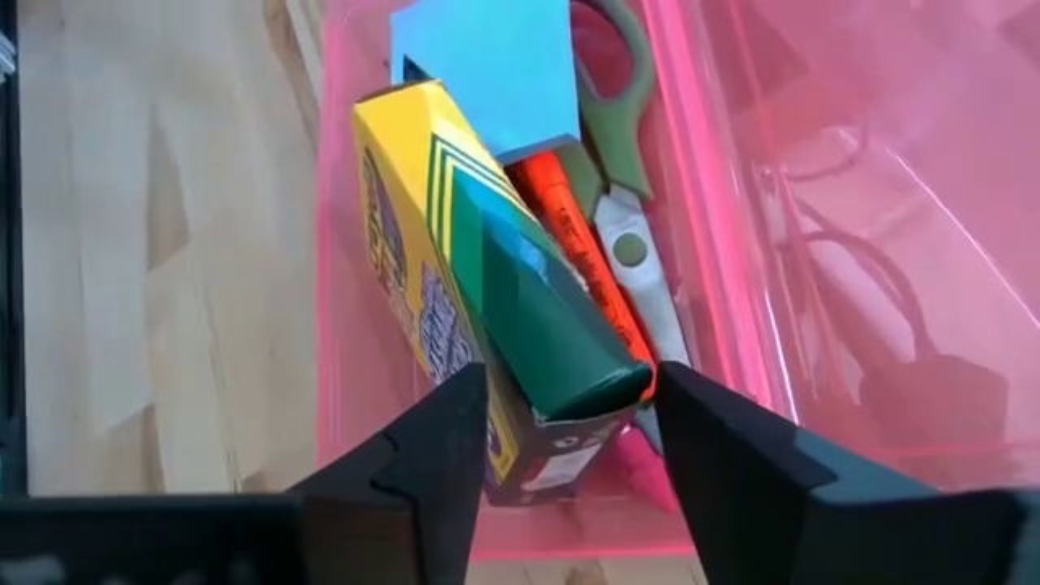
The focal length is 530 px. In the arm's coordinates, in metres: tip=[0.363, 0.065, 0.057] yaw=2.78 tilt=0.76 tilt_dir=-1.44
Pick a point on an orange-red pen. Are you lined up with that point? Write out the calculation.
Orange-red pen: at (567, 212)
Spot straight below the gripper: (577, 382)
Offset right in the image ~ -0.017 m
Offset up in the image ~ 0.061 m
Image right, in the arm's axes = (cos(yaw), sin(yaw)) = (cos(2.78), sin(2.78)) = (-0.935, 0.354)
Image up, in the arm's axes = (-sin(yaw), cos(yaw)) = (-0.354, -0.935)
Move = offset right * image right + offset up * image up = -0.017 * (-0.935, 0.354) + 0.061 * (-0.354, -0.935) = (-0.006, -0.063) m
New position = tip + move = (0.363, 0.065) + (-0.006, -0.063) = (0.357, 0.002) m
Length of the move = sqrt((-0.006)**2 + (-0.063)**2) = 0.063 m
Lined up (within 0.02 m)? 0.063 >= 0.02, so no
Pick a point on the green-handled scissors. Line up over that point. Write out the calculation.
Green-handled scissors: at (626, 98)
Spot straight below the gripper: (577, 382)
Offset right in the image ~ 0.002 m
Offset up in the image ~ 0.109 m
Image right, in the arm's axes = (cos(yaw), sin(yaw)) = (cos(2.78), sin(2.78)) = (-0.935, 0.354)
Image up, in the arm's axes = (-sin(yaw), cos(yaw)) = (-0.354, -0.935)
Move = offset right * image right + offset up * image up = 0.002 * (-0.935, 0.354) + 0.109 * (-0.354, -0.935) = (-0.040, -0.101) m
New position = tip + move = (0.363, 0.065) + (-0.040, -0.101) = (0.323, -0.036) m
Length of the move = sqrt((-0.040)**2 + (-0.101)**2) = 0.109 m
Lined up already (within 0.02 m)? 0.109 >= 0.02, so no
